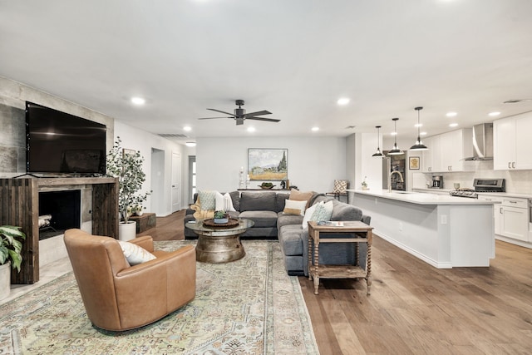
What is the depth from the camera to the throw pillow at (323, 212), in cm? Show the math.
Opposite edges: (312, 212), (332, 212)
Physical size across the view ≈ 24.8 cm
Size in pixels = 332 - 312 = 20 px
Focal length ≈ 270 px
Depth = focal length * physical size / size in pixels = 270 * 24.8 / 20 = 334.8 cm
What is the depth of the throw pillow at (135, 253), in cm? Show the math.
Opposite edges: (118, 241), (155, 259)
Physical size across the view ≈ 32.9 cm
Size in pixels = sqrt((155 - 118)^2 + (259 - 241)^2) = 41 px
Depth = focal length * physical size / size in pixels = 270 * 32.9 / 41 = 216.7 cm
